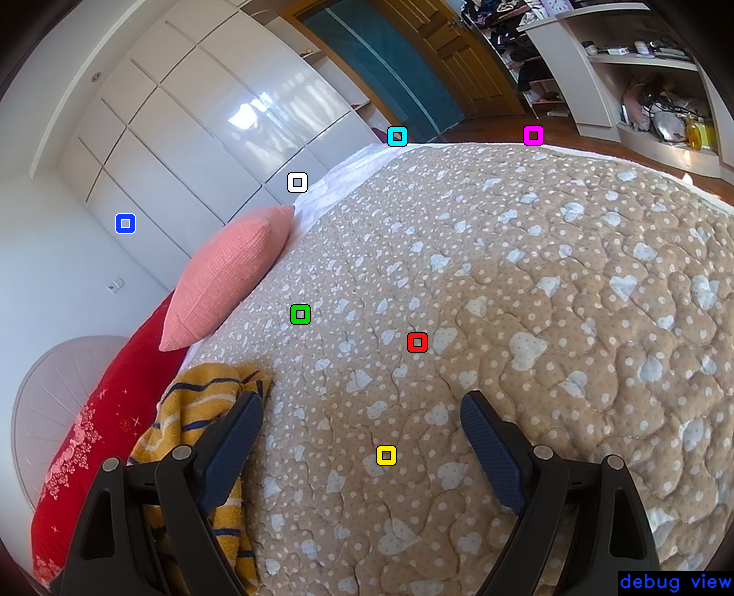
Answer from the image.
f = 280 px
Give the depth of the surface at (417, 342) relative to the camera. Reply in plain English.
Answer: About 19.5 centimetres from the camera.
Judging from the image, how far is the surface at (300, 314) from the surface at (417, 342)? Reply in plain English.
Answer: About 21.3 centimetres apart.
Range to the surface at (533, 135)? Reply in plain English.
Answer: Around 126.8 centimetres.
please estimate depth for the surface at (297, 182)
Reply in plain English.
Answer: Looks like 175.2 centimetres.
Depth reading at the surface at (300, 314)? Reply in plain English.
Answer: Somewhere near 37.1 centimetres.
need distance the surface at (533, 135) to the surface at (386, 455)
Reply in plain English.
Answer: approx 196.4 centimetres
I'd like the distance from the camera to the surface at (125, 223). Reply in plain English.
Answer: Roughly 149.3 centimetres.
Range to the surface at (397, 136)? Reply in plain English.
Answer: The camera is 214.9 centimetres from the surface at (397, 136).
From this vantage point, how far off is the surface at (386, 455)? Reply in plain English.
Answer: About 15.4 centimetres from the camera.
